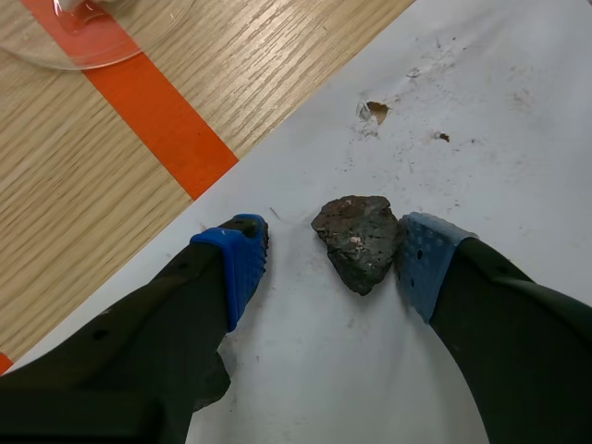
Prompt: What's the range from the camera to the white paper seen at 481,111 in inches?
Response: Depth: 4.5 inches.

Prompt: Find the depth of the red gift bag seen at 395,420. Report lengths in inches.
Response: I don't see any red gift bag in this image.

